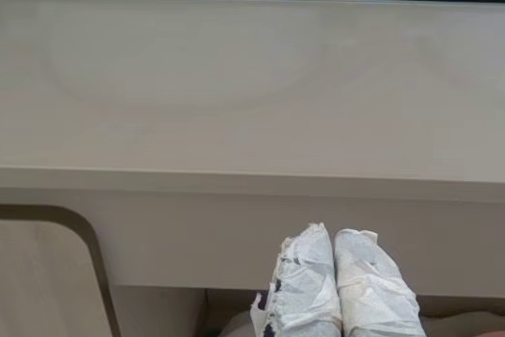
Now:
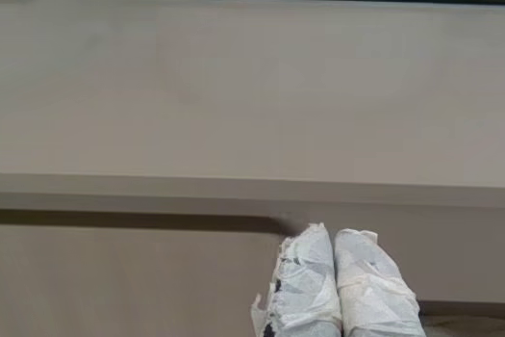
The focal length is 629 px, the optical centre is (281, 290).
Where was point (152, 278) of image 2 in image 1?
out of view
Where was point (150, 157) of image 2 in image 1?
out of view
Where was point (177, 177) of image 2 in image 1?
out of view
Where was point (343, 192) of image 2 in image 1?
[124, 184]
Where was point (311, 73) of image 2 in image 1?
[135, 68]
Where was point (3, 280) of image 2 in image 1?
out of view
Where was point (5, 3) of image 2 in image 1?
out of view
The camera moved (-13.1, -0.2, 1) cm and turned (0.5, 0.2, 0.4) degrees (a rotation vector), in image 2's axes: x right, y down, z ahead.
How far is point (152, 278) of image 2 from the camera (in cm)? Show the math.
Same point in image 1: out of view, so can't triangulate
Depth by eye: about 41.0 cm
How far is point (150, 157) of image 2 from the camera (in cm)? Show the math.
Same point in image 1: out of view, so can't triangulate
Depth by eye: about 37.1 cm
